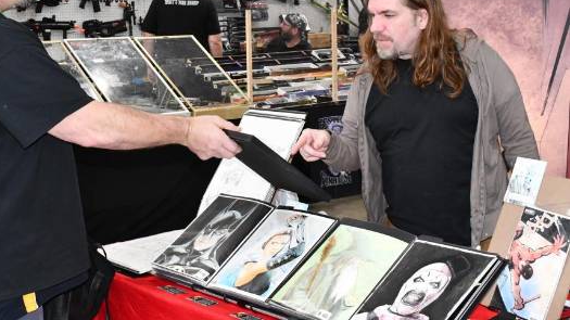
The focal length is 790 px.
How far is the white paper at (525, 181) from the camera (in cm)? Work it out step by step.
Edges: (532, 159), (517, 205)
Real span: about 10.1 cm
Span in the image = sqrt((532 - 517)^2 + (205 - 159)^2) = 48 px
Depth = focal length * real span / span in the image = 790 * 10.1 / 48 = 166.2 cm
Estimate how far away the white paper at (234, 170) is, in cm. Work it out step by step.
Edges: (197, 215), (305, 115)
Real span: about 41.9 cm
Span in the image = sqrt((305 - 197)^2 + (215 - 115)^2) = 147 px
Depth = focal length * real span / span in the image = 790 * 41.9 / 147 = 225.2 cm
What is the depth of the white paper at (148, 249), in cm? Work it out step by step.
Edges: (102, 248), (183, 230)
Real span: about 24.3 cm
Span in the image = sqrt((183 - 102)^2 + (248 - 230)^2) = 83 px
Depth = focal length * real span / span in the image = 790 * 24.3 / 83 = 231.3 cm
